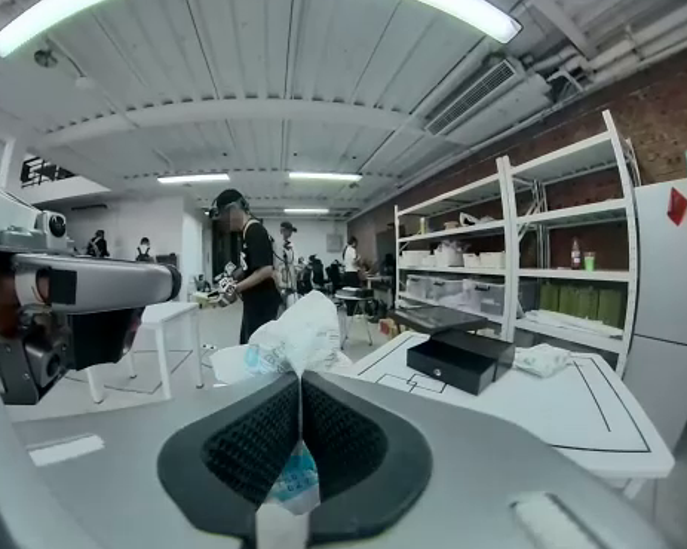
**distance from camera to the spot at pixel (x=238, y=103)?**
About 183.8 centimeters from the camera.

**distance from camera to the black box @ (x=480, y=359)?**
About 61.8 centimeters from the camera.

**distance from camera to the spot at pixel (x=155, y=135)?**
About 203.4 centimeters from the camera.

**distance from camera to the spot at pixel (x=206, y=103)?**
About 173.1 centimeters from the camera.

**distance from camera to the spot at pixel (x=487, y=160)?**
About 254.8 centimeters from the camera.

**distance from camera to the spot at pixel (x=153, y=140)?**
About 211.3 centimeters from the camera.

